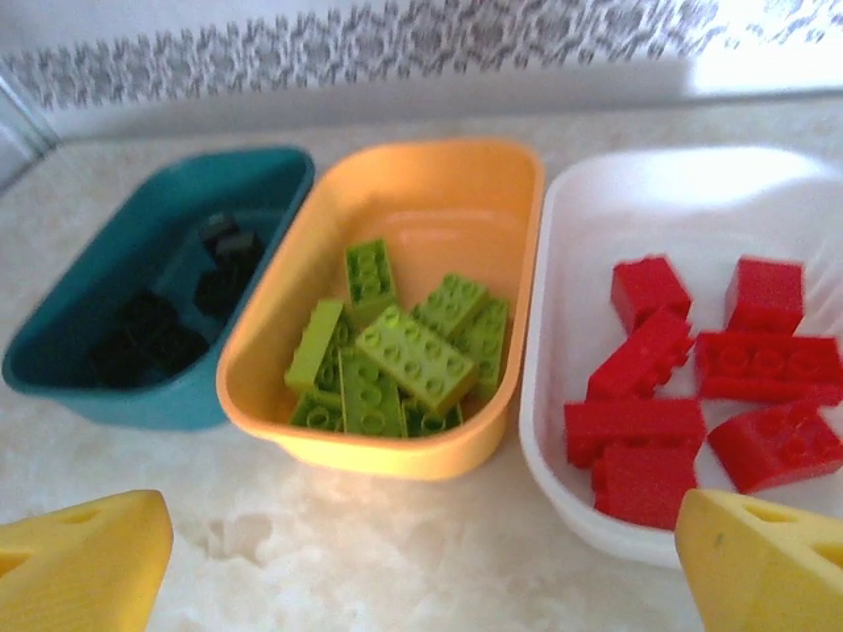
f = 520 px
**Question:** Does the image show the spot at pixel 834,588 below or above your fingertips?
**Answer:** Below.

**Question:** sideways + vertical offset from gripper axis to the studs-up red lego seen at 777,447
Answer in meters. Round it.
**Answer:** Right by 0.17 m, down by 0.08 m.

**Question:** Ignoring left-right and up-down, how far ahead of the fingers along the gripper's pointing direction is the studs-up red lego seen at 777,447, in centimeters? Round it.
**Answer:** 12 cm.

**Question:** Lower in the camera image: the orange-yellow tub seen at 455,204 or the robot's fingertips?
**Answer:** The robot's fingertips.

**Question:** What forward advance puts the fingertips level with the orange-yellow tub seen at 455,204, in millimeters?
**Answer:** 339 mm.

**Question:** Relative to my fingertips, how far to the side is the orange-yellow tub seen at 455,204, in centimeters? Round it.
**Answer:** Right by 3 cm.

